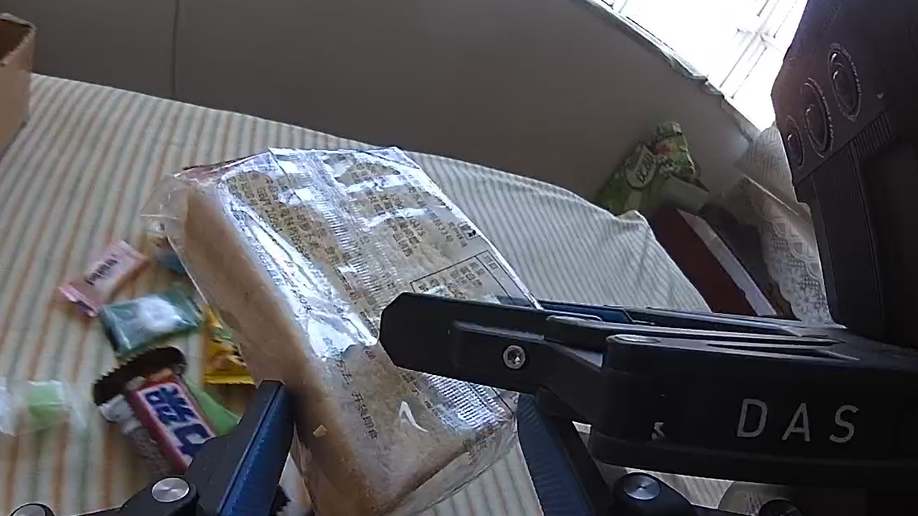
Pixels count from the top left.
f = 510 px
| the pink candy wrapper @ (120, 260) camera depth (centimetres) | 21.3 |
